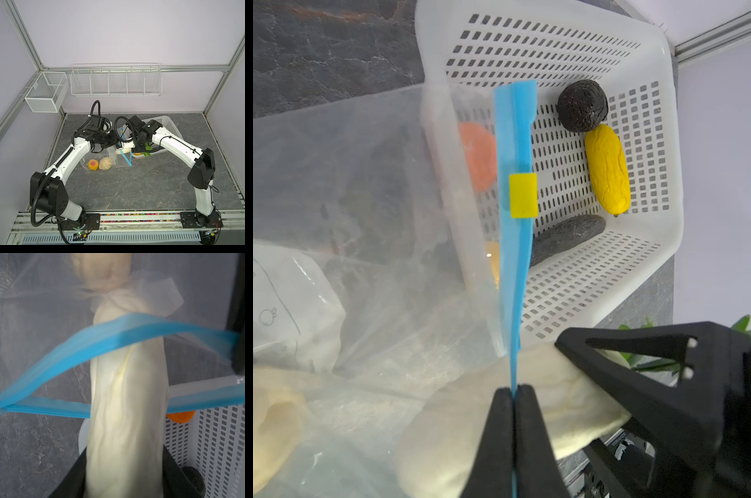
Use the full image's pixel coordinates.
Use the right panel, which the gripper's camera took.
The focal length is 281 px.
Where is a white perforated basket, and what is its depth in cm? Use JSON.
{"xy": [661, 180], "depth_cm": 39.8}
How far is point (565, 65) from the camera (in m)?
0.313
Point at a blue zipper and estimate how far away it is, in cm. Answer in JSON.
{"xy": [515, 258], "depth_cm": 9.3}
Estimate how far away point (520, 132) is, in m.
0.080
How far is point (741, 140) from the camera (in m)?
0.590
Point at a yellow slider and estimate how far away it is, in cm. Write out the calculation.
Location: (523, 195)
Edge pixels: (522, 174), (524, 217)
Size in pixels = √((524 − 522)² + (217 − 174)²) = 43 px
Physical size ≈ 1.2 cm
Distance = focal length × physical size / size in pixels = 281 × 1.2 / 43 = 7.8 cm
